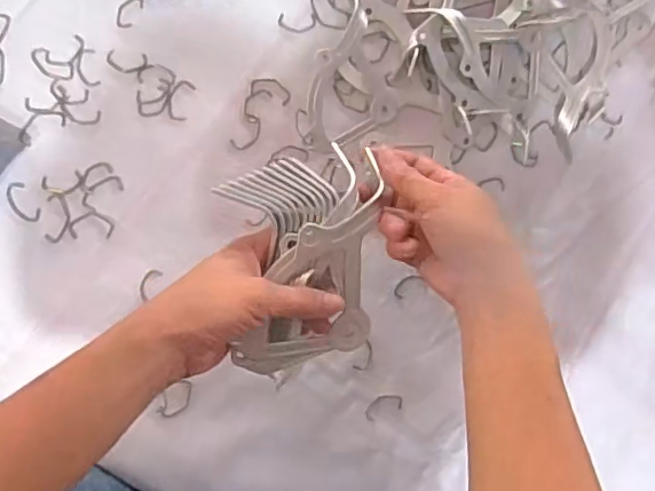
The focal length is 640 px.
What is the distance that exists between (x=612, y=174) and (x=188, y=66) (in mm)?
412

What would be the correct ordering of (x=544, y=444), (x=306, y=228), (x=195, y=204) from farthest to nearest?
(x=195, y=204) > (x=306, y=228) > (x=544, y=444)

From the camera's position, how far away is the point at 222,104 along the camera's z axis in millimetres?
567

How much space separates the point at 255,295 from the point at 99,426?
0.329 feet

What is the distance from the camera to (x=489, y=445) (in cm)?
35.0

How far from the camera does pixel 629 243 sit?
0.612 meters

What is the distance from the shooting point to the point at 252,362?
418 millimetres

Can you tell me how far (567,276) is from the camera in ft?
2.016

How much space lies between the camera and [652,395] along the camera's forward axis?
25.13 inches

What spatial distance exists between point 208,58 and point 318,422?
13.30 inches

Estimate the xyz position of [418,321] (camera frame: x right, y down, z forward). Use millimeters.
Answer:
(85, 67, 601)

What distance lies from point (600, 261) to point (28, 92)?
54.0 centimetres

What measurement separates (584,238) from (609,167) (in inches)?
2.91

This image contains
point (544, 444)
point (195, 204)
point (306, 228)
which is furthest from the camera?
point (195, 204)

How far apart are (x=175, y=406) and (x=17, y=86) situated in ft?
1.001

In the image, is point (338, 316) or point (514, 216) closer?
point (338, 316)

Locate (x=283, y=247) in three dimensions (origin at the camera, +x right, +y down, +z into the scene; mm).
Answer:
(-27, 0, 404)

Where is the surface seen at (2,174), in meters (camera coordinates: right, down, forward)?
(-0.271, -0.062, 0.553)

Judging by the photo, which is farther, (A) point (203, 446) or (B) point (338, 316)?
(A) point (203, 446)

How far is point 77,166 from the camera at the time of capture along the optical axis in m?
0.559

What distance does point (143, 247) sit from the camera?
568mm

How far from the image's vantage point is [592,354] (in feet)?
2.060

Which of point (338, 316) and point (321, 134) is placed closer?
point (338, 316)
